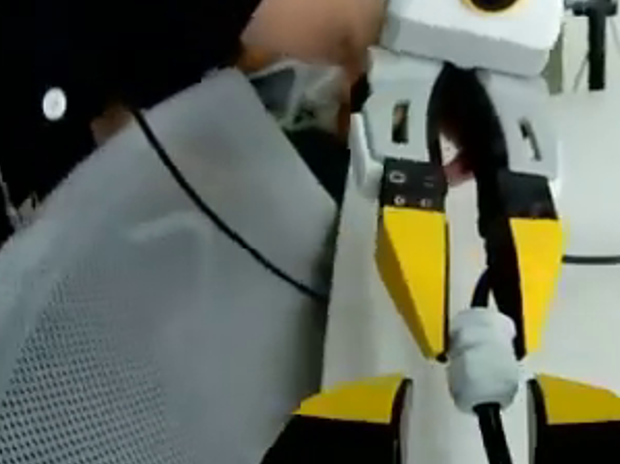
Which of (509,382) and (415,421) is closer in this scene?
(509,382)

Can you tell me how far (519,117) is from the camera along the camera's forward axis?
166 millimetres

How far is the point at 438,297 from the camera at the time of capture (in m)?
0.128

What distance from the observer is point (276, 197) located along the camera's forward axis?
36.0 cm

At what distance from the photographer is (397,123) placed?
0.170 metres

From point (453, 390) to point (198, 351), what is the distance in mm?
161

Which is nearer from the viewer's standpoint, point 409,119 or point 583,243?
point 409,119

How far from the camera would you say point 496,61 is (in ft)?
0.562

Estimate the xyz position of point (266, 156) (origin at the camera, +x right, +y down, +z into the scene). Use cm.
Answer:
(-3.8, -6.2, 36.9)

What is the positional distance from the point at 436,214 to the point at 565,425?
8.2 cm

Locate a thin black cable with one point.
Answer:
(498, 454)

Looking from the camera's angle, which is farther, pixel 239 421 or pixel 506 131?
pixel 239 421

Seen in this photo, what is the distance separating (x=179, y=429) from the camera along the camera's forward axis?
0.669 ft

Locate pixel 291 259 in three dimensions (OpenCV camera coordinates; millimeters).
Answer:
(-15, 21, 340)

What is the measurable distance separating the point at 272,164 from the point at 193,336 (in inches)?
7.05

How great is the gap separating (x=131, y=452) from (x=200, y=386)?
0.059 meters

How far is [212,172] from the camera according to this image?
30.5 cm

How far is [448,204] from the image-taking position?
0.381 metres
